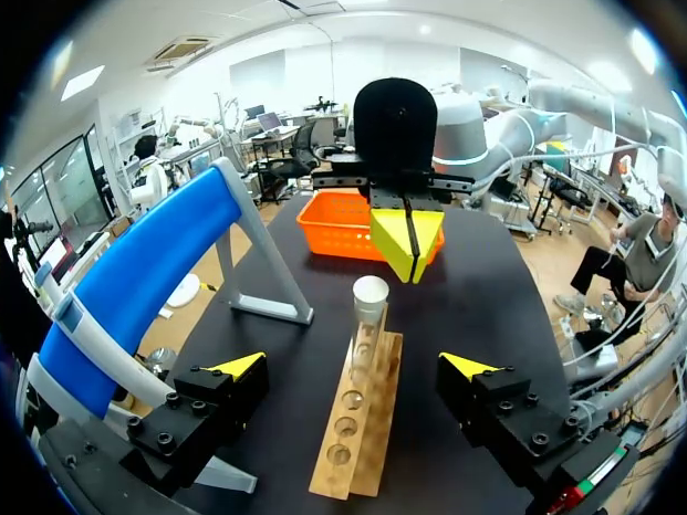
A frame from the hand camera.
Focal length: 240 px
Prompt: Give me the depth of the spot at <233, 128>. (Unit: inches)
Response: Depth: 96.8 inches.

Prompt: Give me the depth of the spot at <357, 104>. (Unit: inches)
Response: Depth: 5.9 inches.

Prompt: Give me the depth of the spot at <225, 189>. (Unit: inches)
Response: Depth: 9.2 inches.

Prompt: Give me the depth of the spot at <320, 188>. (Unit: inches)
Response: Depth: 7.5 inches.

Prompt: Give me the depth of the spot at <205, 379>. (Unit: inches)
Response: Depth: 2.5 inches.

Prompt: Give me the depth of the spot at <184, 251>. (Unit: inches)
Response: Depth: 7.1 inches.

